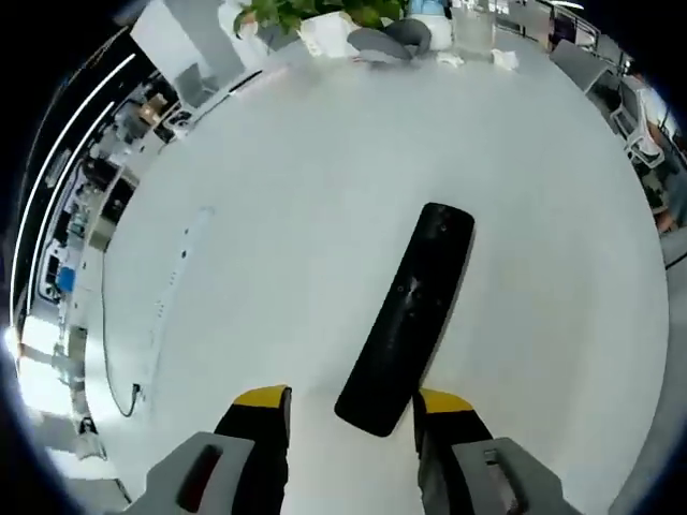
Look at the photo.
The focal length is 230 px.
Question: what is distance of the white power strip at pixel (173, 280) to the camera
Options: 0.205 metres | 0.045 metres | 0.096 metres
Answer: 0.205 metres

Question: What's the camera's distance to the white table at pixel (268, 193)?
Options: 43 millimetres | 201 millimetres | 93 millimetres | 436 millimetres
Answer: 201 millimetres

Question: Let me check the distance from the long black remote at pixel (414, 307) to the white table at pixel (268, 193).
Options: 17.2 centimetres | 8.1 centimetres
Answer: 17.2 centimetres

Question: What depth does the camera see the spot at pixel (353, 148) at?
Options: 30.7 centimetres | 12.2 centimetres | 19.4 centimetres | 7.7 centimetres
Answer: 19.4 centimetres

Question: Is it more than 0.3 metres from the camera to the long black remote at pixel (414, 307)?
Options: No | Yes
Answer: No

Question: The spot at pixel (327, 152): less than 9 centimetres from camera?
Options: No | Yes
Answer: No

